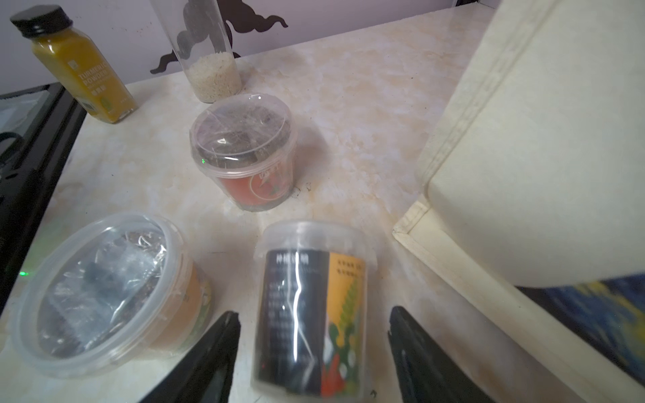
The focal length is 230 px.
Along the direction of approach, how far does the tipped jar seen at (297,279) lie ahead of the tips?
Looks like 0.6 in.
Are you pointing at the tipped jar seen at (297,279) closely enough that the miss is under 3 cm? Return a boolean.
true
